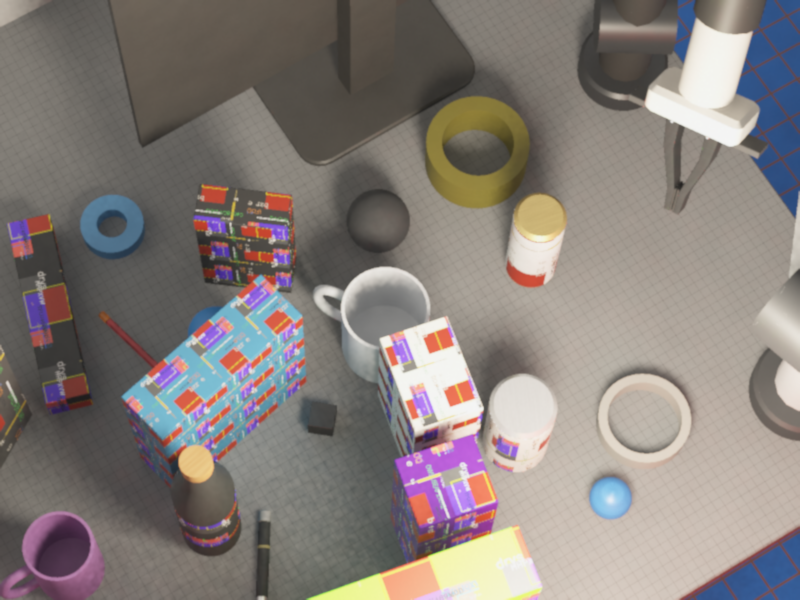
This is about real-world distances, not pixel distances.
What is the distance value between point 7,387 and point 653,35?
74.0 cm

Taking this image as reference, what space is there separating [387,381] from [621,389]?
25.6 cm

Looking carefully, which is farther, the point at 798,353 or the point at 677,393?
the point at 677,393

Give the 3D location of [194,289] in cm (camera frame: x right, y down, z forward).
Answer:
(-21.5, -1.1, 219.1)

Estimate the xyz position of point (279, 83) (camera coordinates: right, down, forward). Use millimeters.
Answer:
(-130, -234, 2268)

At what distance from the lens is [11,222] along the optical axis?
217.5 centimetres

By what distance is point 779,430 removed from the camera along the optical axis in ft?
6.990

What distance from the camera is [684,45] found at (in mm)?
3277

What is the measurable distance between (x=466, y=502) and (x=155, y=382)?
31.0 centimetres

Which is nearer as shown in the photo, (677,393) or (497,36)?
(677,393)

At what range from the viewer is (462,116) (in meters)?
2.225

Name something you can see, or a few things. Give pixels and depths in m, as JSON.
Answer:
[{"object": "marker", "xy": [263, 555], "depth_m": 2.079}]

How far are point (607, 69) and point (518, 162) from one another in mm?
148

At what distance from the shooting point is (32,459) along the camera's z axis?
6.961 ft

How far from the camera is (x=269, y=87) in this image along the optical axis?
226.6cm

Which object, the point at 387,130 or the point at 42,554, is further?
the point at 387,130

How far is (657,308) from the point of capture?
2195 millimetres

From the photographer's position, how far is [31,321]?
213.6 centimetres
